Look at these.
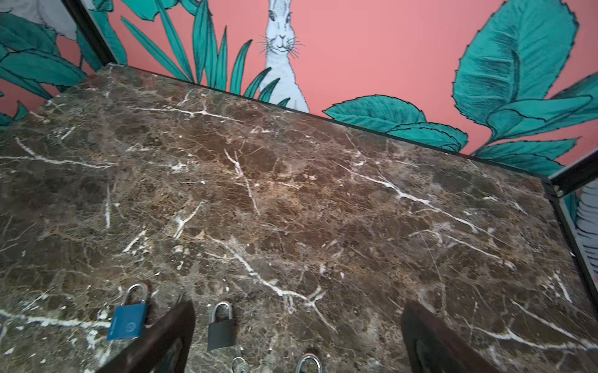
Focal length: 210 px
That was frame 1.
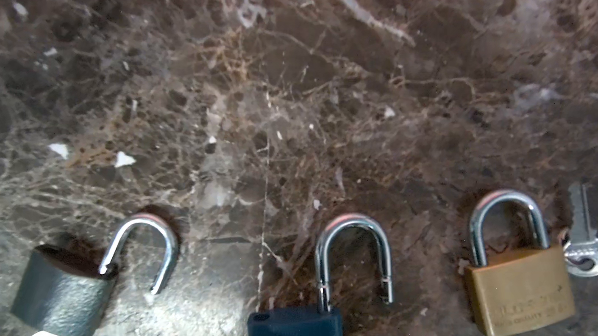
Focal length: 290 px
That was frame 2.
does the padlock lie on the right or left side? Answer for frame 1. left
